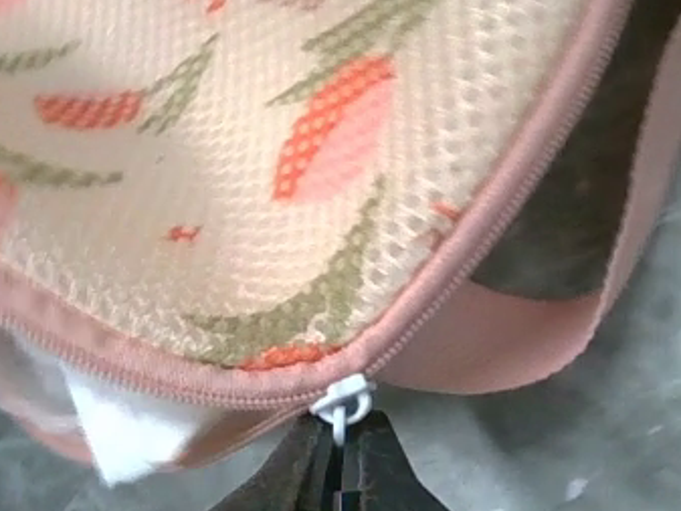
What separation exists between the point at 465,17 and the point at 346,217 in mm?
35

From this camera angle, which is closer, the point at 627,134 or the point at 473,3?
the point at 473,3

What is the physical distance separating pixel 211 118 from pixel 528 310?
2.66 inches

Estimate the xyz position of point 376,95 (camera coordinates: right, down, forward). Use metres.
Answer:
(0.006, -0.024, 0.137)

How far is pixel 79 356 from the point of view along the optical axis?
13.1cm

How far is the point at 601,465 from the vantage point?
16.1 cm

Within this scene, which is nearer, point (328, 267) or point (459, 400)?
point (328, 267)

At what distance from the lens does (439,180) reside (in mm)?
128

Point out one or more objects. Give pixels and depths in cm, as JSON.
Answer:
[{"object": "white scrap", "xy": [120, 425], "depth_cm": 14.6}]

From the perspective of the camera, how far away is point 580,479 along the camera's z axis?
163mm

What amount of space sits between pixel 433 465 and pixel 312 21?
0.295 feet

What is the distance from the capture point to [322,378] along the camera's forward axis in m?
0.12

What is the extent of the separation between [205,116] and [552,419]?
86 mm

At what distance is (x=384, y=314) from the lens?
125 mm

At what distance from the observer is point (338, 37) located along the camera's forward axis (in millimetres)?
144

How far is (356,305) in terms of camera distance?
0.414ft

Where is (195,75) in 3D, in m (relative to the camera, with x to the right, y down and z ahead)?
(-0.025, -0.031, 0.157)

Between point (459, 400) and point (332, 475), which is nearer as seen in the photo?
point (332, 475)
